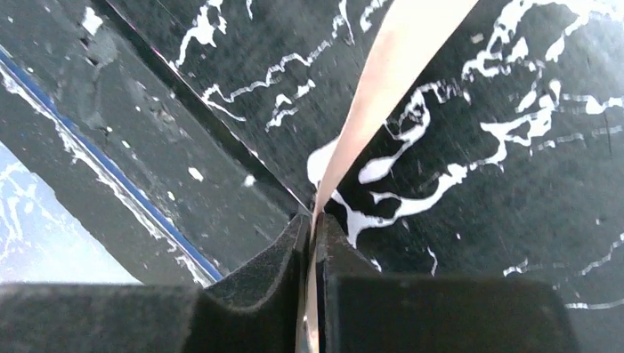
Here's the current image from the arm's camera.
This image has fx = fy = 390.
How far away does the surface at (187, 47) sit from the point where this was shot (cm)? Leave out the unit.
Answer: 14.6
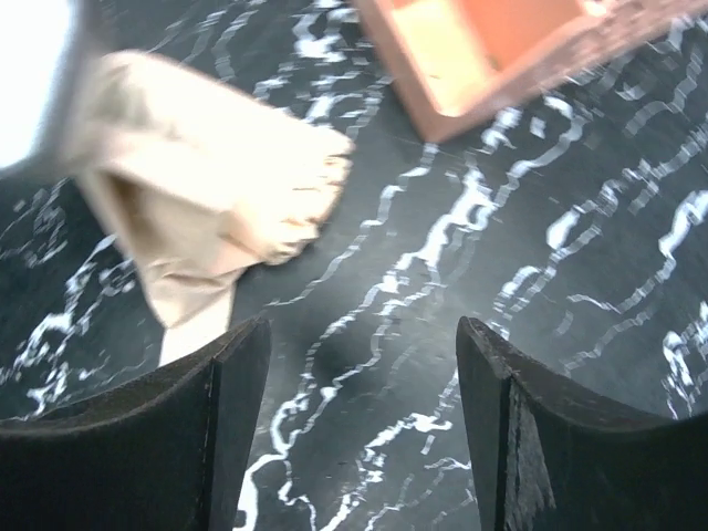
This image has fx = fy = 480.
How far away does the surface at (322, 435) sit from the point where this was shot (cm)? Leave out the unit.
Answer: 26.5
